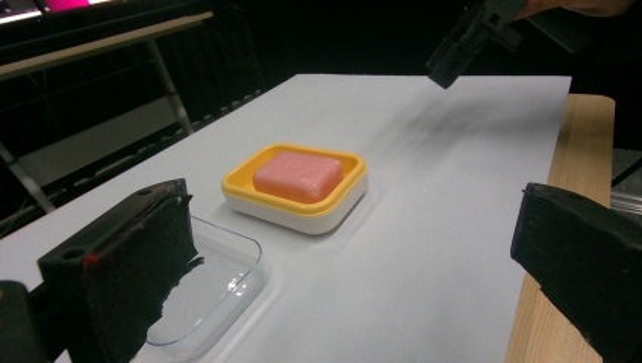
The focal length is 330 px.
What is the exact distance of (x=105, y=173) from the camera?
2019 mm

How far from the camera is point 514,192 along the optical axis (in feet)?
0.962

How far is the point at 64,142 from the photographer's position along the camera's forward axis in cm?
153.9

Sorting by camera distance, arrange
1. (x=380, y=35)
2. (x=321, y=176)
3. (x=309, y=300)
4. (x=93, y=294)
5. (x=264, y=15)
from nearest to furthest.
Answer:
(x=93, y=294)
(x=309, y=300)
(x=321, y=176)
(x=380, y=35)
(x=264, y=15)

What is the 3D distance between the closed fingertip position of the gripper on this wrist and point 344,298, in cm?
14.2

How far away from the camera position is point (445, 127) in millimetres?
417

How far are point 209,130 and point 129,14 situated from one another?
58.20 inches

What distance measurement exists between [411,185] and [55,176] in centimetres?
181.2

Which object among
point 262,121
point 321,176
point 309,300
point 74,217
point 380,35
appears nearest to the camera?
point 309,300

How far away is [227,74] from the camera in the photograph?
2.296 meters

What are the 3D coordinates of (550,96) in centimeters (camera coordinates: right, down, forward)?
(30.8, -11.5, 43.8)

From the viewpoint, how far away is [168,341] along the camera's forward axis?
230 millimetres

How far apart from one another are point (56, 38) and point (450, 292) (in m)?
1.822

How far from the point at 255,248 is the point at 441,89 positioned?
40.7 centimetres

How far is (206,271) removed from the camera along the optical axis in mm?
278

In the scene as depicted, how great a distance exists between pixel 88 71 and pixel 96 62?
0.063m

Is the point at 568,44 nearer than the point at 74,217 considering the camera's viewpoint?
Yes

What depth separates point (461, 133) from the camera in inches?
15.58

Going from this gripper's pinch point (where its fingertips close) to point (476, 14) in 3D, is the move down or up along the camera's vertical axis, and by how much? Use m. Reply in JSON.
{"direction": "up", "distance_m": 0.181}

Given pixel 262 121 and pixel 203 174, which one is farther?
pixel 262 121

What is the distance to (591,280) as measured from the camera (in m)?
0.069

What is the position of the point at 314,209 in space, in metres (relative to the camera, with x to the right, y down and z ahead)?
(-0.006, 0.023, 0.270)

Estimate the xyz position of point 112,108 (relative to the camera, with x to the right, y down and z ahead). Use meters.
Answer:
(-1.201, -0.425, 1.881)

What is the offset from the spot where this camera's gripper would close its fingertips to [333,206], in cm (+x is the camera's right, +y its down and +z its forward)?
(0.1, 1.3, 16.2)

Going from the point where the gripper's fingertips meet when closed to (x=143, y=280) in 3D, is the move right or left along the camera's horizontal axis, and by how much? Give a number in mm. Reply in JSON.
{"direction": "left", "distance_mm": 48}

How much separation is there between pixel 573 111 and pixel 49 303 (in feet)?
1.733

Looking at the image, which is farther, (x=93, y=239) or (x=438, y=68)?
(x=438, y=68)
